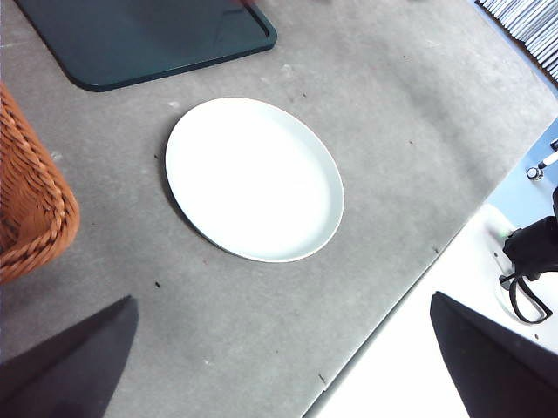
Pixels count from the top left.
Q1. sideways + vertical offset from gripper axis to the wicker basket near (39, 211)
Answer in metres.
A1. It's 0.162 metres to the left and 0.021 metres down in the gripper's frame.

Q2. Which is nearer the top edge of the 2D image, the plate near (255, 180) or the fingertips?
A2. The plate near (255, 180) is closer to the top edge than the fingertips.

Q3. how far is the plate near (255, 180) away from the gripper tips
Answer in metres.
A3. Around 0.288 metres to the plate near (255, 180).

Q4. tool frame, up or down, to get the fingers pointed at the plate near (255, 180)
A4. To aim directly at the plate near (255, 180), the end effector must shift, in its own frame, down.

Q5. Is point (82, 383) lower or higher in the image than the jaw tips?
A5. Point (82, 383) is lower in the image.

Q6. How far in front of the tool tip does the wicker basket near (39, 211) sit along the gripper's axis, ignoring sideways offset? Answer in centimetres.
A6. Estimated 13.9 centimetres.

